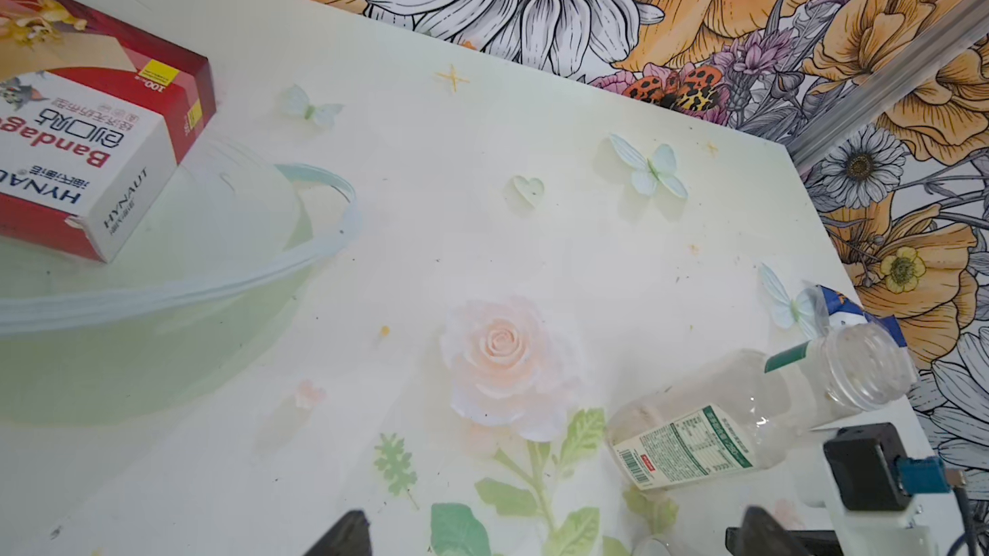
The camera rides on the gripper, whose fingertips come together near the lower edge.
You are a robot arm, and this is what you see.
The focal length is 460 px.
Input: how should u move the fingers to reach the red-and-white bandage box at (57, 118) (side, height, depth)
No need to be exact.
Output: 27 cm to the left / 5 cm up / 19 cm forward
